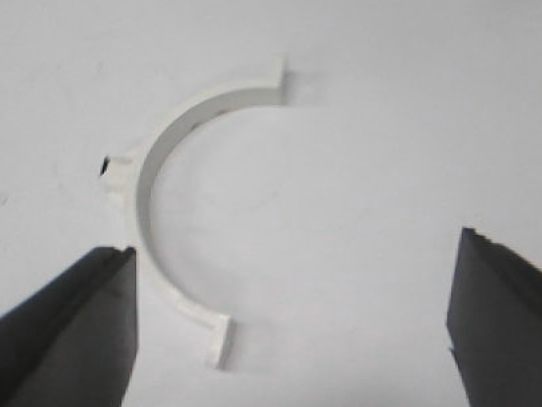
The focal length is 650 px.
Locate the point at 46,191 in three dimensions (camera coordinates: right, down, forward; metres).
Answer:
(-0.110, -0.006, 0.327)

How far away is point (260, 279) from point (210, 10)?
152 mm

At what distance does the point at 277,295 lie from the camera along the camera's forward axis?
0.299 meters

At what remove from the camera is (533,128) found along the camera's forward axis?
0.314 metres

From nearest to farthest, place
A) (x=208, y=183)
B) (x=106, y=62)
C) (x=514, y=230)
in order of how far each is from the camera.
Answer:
1. (x=514, y=230)
2. (x=208, y=183)
3. (x=106, y=62)

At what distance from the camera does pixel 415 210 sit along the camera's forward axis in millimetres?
306

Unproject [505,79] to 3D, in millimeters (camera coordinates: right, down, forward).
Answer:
(118, -62, 324)

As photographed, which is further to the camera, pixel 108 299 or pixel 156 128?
pixel 156 128

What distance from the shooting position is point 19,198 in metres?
0.327

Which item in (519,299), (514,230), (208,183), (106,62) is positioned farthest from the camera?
(106,62)

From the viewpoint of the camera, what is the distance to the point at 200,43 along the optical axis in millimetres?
347

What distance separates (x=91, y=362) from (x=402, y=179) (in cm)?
23.1

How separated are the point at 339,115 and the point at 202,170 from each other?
0.074 metres

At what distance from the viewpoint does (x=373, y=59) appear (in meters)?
0.334

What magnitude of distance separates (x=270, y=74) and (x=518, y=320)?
10.03 inches

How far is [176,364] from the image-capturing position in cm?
29.4

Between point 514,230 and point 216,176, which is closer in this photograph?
point 514,230

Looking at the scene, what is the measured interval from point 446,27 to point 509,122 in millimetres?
62

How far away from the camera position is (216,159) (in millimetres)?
324

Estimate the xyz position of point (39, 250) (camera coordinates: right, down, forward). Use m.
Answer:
(-0.109, 0.021, 0.317)

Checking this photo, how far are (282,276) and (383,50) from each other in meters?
0.130

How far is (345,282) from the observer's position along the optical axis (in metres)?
0.298

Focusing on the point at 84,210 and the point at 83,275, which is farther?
the point at 84,210
